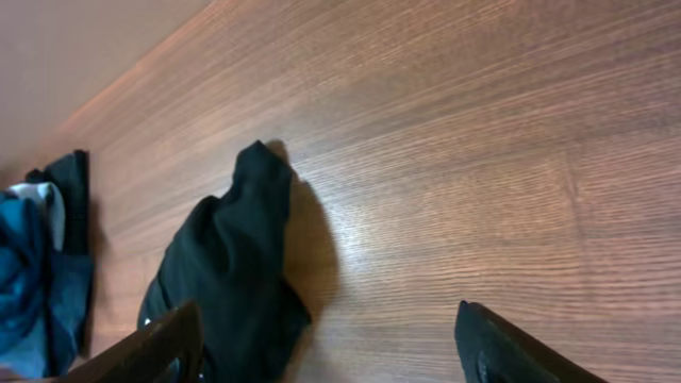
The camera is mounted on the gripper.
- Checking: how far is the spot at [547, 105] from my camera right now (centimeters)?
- Maybe 22.2 cm.
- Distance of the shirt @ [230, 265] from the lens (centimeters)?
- Estimated at 27.7 cm.
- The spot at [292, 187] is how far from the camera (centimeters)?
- Approximately 32.9 cm.
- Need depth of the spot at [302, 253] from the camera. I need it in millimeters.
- 318 mm, roughly.
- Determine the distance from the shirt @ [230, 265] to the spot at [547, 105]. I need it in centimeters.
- Looks like 25.6 cm.
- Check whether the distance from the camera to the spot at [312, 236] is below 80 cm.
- yes
